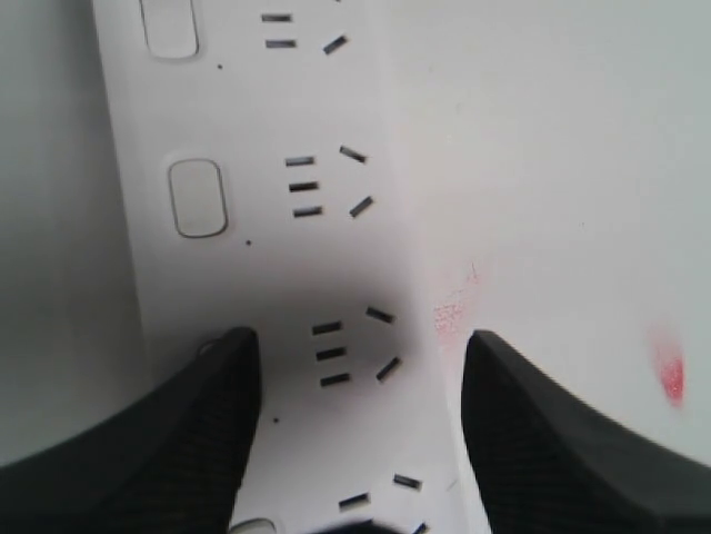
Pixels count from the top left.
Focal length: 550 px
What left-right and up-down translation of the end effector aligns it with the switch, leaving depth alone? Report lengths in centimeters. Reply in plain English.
3.6 cm to the left and 4.0 cm up to line up with the switch.
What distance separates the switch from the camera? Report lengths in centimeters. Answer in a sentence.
It's about 12.3 cm away.
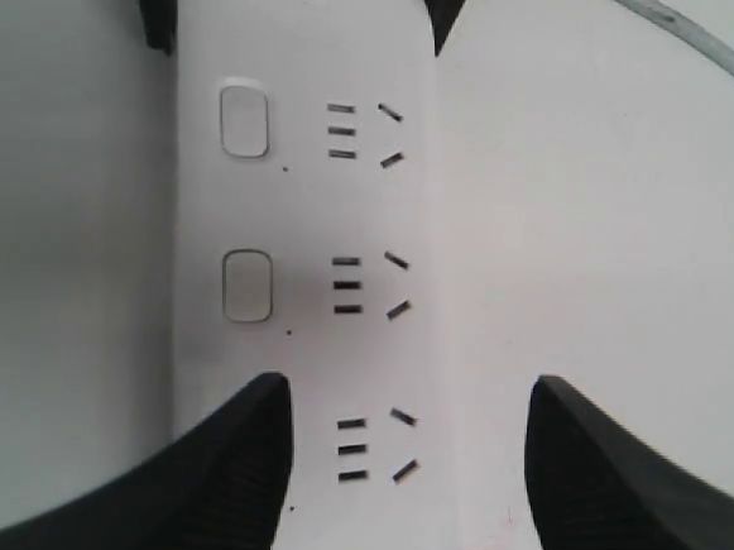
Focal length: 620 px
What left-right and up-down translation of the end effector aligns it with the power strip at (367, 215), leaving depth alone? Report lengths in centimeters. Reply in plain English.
1.0 cm to the left and 3.2 cm up to line up with the power strip at (367, 215).
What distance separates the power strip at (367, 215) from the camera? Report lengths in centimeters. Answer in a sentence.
It's about 16.4 cm away.
